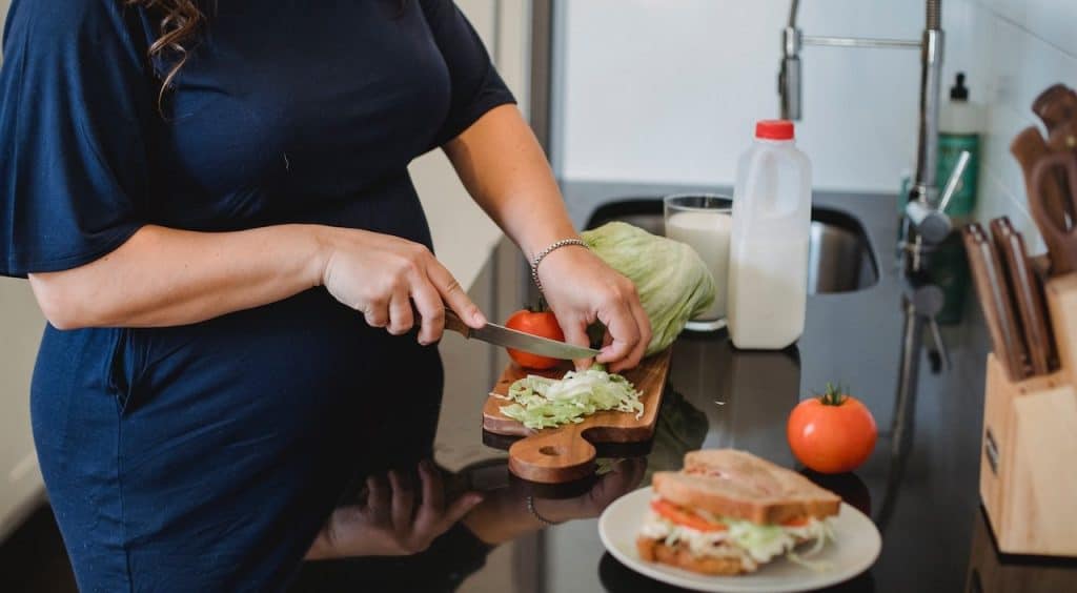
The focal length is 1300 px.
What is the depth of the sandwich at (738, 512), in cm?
92.1
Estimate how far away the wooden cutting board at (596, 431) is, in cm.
126.8
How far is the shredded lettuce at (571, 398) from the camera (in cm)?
130.0
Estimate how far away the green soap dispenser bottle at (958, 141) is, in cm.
223.6
